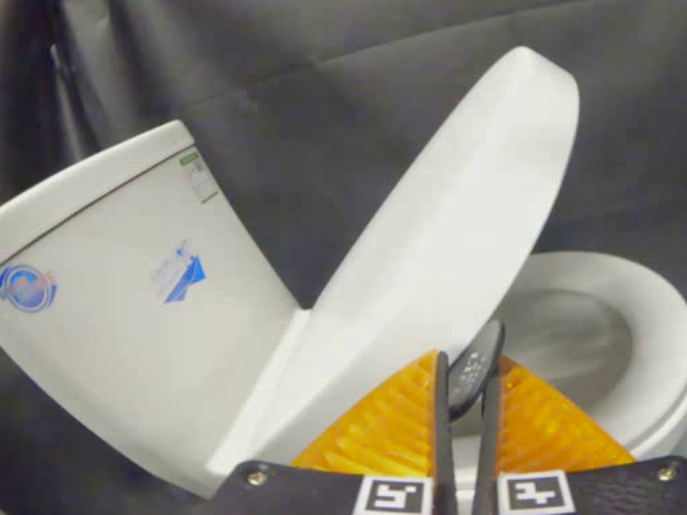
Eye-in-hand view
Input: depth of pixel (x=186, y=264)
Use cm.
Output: about 46.2cm
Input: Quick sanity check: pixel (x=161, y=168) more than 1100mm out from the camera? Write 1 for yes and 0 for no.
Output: 0
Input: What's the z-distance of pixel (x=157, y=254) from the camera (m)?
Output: about 0.430m
